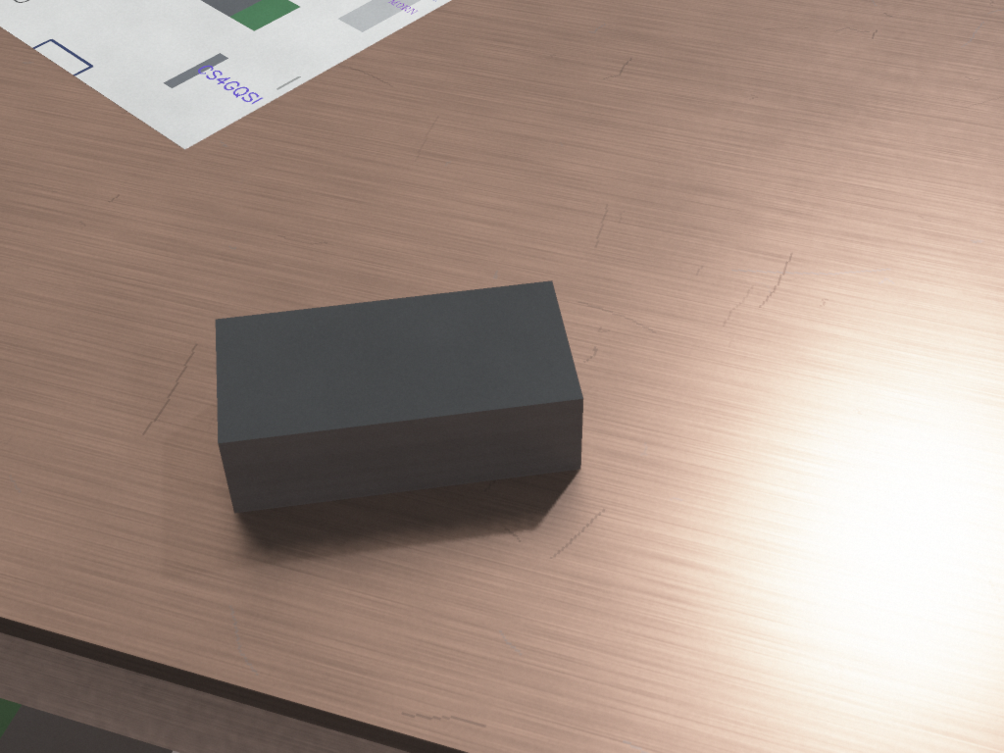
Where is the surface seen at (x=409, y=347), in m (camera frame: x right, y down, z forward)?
(-0.018, -0.006, 0.279)

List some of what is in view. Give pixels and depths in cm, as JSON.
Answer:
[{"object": "block", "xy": [395, 396], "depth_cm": 27.0}]

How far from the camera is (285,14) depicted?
1.315 ft

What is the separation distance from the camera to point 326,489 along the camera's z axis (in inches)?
10.89

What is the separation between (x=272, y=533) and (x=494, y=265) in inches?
3.43

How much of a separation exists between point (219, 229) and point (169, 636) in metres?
0.113

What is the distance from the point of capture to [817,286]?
1.049 ft

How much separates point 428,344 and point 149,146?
4.72 inches

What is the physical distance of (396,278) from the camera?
0.324 m

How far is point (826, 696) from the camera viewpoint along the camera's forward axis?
0.247 m

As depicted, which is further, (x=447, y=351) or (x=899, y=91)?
(x=899, y=91)

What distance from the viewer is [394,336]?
28.2cm

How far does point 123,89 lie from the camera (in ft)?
1.235

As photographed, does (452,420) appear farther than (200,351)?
No

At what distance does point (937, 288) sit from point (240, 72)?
18.7 cm

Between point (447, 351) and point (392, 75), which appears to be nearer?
point (447, 351)

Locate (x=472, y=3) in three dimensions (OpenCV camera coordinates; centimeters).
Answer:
(-0.8, -10.5, 40.4)

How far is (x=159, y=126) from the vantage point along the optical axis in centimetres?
36.5
